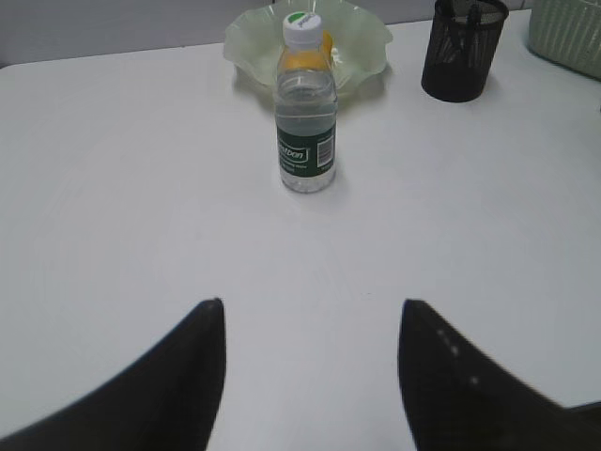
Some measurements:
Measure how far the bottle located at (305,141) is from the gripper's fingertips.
Close to 12.5 inches.
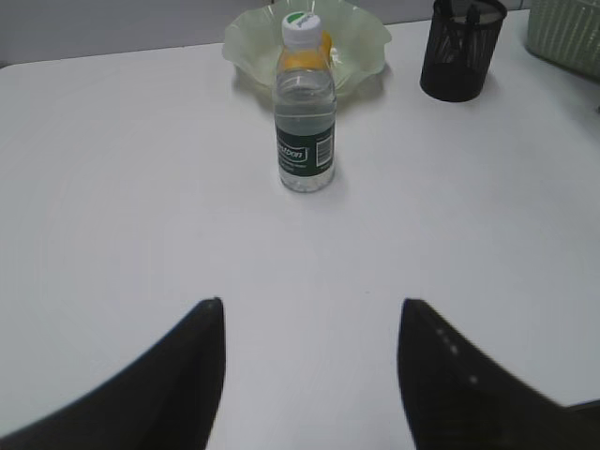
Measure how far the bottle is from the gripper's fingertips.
Close to 12.2 inches.
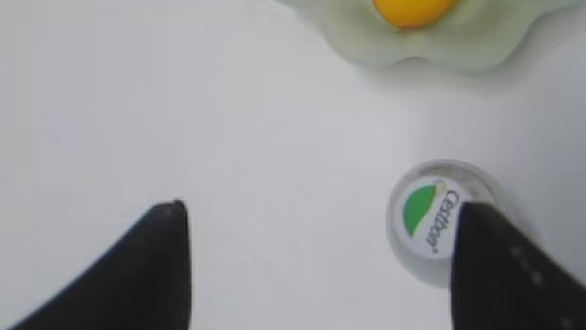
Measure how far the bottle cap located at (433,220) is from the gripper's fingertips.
Close to 6.0 inches.
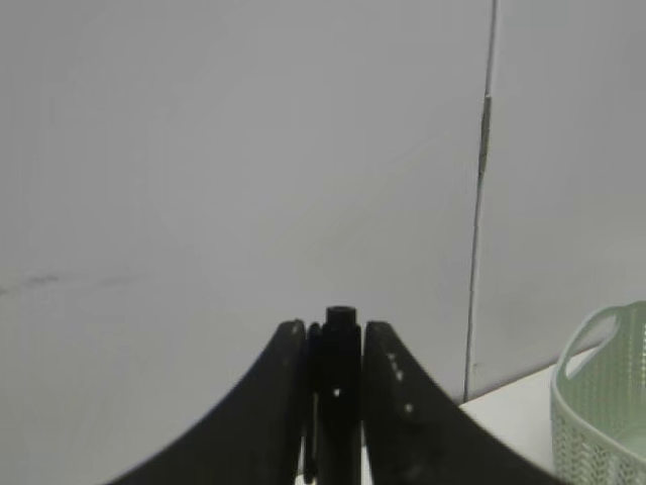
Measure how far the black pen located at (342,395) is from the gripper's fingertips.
Close to 0.7 inches.
